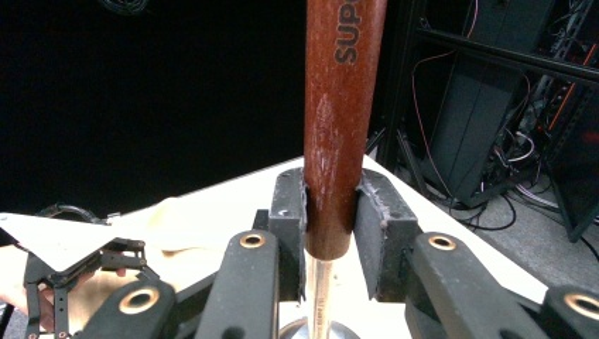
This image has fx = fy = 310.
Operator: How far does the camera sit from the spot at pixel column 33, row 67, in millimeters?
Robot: 822 millimeters.
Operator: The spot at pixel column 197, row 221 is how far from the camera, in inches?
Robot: 20.3 inches.
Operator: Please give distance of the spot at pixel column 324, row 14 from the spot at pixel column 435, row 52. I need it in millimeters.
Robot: 1363 millimeters.
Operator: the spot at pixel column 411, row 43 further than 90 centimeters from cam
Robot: Yes.
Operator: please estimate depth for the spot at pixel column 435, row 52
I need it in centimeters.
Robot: 123.6 centimeters.
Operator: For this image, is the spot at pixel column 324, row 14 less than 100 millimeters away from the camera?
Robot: Yes.
